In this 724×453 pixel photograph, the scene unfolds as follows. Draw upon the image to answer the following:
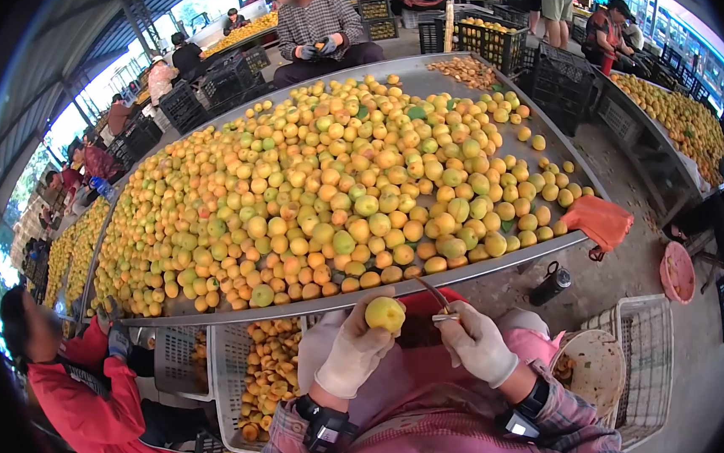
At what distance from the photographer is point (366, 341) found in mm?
283

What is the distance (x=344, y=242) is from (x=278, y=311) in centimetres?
20.3

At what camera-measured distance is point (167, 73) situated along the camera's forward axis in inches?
95.21

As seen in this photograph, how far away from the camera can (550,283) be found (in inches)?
25.87

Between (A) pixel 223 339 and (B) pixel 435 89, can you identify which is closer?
(A) pixel 223 339

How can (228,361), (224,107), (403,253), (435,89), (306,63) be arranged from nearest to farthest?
(403,253), (228,361), (435,89), (306,63), (224,107)

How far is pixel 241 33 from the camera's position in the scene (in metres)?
2.617

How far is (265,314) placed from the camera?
51.3 cm

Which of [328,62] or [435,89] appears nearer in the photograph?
[435,89]

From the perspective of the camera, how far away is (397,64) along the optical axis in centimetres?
104.2

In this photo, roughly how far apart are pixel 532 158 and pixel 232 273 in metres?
0.916

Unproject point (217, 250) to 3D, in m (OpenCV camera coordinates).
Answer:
(-0.393, 0.063, 0.626)

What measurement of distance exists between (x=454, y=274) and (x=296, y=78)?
4.149 feet

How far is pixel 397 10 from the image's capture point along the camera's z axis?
2450 mm

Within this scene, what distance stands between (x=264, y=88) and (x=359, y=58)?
0.976 m

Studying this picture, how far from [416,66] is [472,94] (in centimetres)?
33.1

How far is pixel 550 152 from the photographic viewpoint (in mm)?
664

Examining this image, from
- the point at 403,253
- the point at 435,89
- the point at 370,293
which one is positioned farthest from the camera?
the point at 435,89

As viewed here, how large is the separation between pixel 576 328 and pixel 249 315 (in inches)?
42.25

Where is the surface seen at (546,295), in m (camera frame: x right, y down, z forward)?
(0.622, 0.233, 0.694)

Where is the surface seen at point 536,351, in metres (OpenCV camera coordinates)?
(0.321, 0.232, 0.359)

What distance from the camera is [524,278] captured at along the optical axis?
32.21 inches
